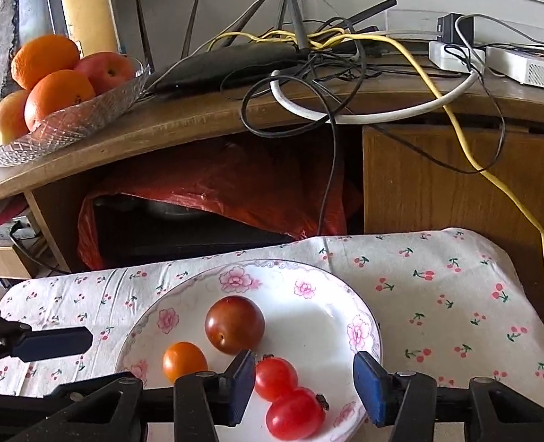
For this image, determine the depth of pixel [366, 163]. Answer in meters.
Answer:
Looks like 0.294 m.
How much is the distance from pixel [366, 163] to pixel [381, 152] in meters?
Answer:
Estimated: 0.017 m.
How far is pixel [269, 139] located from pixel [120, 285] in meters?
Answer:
0.246 m or so.
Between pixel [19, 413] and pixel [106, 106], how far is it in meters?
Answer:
Looks like 0.297 m.
